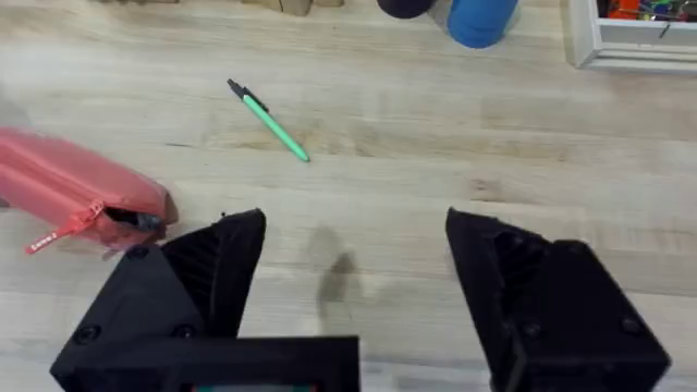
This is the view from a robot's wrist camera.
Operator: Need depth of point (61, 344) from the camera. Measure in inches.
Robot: I'd estimate 16.5 in.
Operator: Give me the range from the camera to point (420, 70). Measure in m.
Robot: Around 0.504 m.
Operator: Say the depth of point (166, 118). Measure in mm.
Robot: I'd estimate 489 mm.
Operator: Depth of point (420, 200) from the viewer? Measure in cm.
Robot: Somewhere near 45.7 cm.
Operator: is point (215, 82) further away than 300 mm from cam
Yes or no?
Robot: yes
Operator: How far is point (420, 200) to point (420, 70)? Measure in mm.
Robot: About 171 mm apart.
